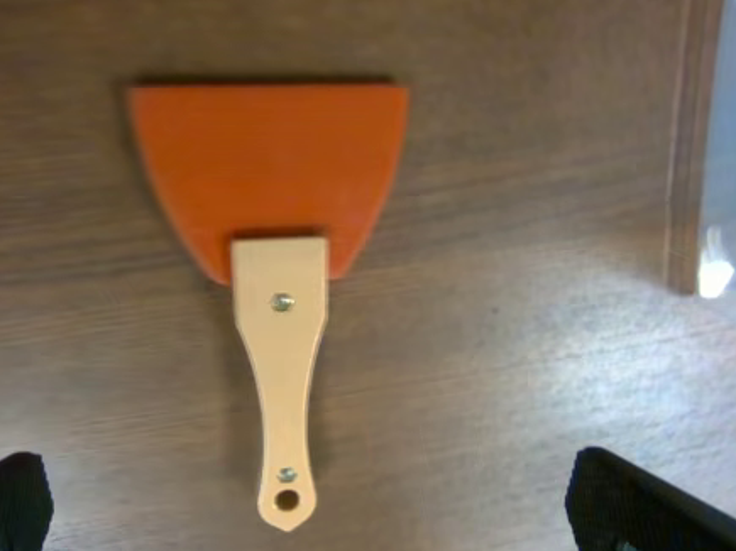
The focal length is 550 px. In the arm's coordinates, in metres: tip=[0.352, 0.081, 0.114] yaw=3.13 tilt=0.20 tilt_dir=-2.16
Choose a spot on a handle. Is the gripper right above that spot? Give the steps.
Handle: at (280, 266)
Where the gripper would land: (277, 292)
Offset right in the image: about 0.002 m
Offset up in the image: about 0.009 m
Image right, in the arm's axes = (cos(yaw), sin(yaw)) = (cos(3.13), sin(3.13)) = (-1.000, 0.012)
Image up, in the arm's axes = (-sin(yaw), cos(yaw)) = (-0.012, -1.000)
Move = offset right * image right + offset up * image up = 0.002 * (-1.000, 0.012) + 0.009 * (-0.012, -1.000) = (-0.002, -0.009) m
Target = tip + move = (0.352, 0.081) + (-0.002, -0.009) = (0.350, 0.072) m
Distance to move = sqrt((-0.002)^2 + (-0.009)^2) = 0.009 m
Lined up (within 0.02 m)? 0.009 < 0.02, so yes
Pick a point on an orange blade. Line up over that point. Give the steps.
Orange blade: at (271, 156)
Where the gripper would land: (277, 292)
Offset right in the image: about -0.001 m
Offset up in the image: about 0.048 m
Image right, in the arm's axes = (cos(yaw), sin(yaw)) = (cos(3.13), sin(3.13)) = (-1.000, 0.012)
Image up, in the arm's axes = (-sin(yaw), cos(yaw)) = (-0.012, -1.000)
Move = offset right * image right + offset up * image up = -0.001 * (-1.000, 0.012) + 0.048 * (-0.012, -1.000) = (0.000, -0.048) m
Target = tip + move = (0.352, 0.081) + (0.000, -0.048) = (0.352, 0.033) m
Distance to move = sqrt(0.000^2 + (-0.048)^2) = 0.048 m
Lined up already (within 0.02 m)? 0.048 >= 0.02, so no
